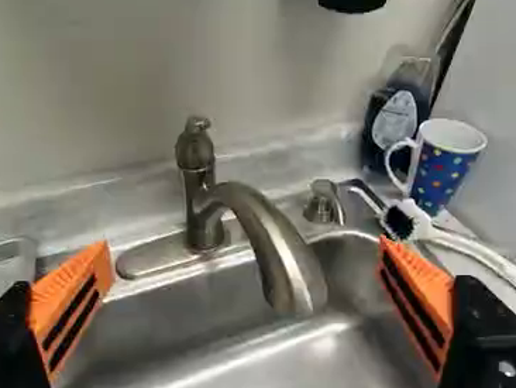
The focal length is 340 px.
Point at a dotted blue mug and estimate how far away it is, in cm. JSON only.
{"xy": [446, 148], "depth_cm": 46.4}
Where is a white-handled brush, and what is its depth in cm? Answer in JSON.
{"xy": [405, 219], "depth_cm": 49.8}
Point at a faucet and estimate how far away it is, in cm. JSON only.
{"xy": [286, 261], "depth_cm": 26.1}
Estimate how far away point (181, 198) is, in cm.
54.9
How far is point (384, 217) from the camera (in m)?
0.52
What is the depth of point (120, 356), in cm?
49.8
